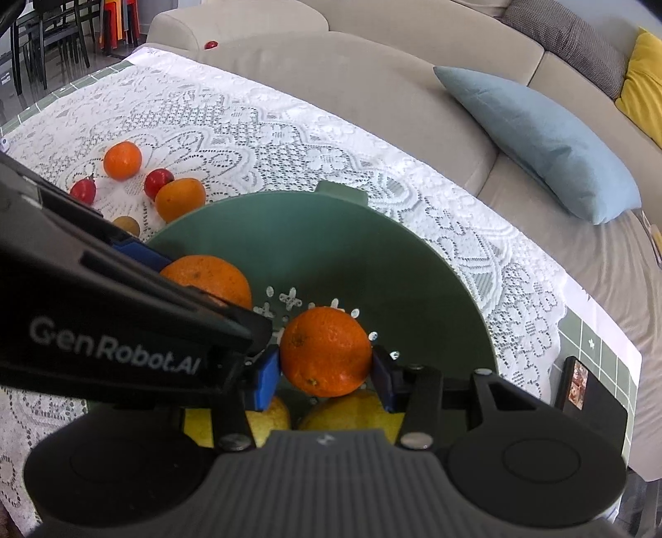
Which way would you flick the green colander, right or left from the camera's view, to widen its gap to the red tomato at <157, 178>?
right
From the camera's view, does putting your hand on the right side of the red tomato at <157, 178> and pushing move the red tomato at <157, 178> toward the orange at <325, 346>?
no
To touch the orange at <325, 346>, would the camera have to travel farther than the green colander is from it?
no
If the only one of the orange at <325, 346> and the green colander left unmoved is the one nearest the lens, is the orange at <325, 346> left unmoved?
yes
